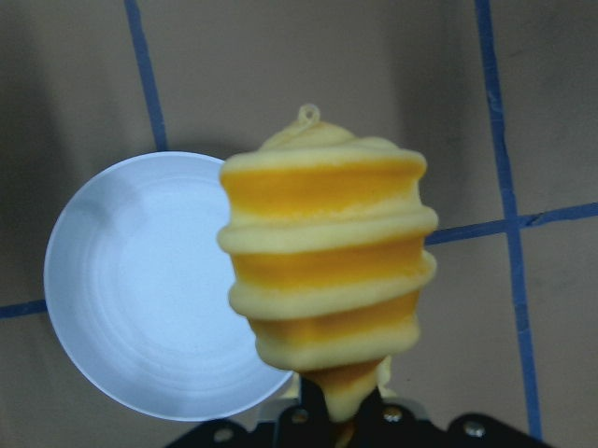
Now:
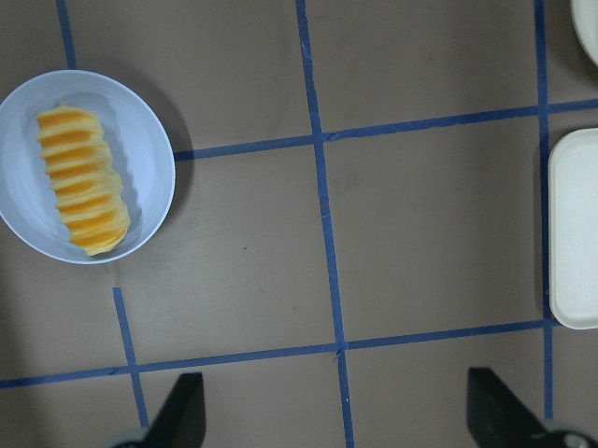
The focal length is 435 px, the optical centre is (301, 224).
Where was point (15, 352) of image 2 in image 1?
out of view
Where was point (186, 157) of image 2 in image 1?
hidden
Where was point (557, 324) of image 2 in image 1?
out of view
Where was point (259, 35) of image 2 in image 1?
[427, 85]
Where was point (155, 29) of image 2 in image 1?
[277, 85]
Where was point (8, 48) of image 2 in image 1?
[68, 122]
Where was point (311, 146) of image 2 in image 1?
[502, 234]
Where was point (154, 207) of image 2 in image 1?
hidden
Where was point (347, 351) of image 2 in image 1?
out of view
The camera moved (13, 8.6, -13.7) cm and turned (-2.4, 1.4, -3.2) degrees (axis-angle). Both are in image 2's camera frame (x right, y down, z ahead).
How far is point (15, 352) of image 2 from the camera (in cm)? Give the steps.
Match in image 1: out of view, so can't triangulate
Depth ≈ 51.2 cm
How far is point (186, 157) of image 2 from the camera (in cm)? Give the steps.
Match in image 1: hidden, so can't triangulate
Depth ≈ 46.8 cm
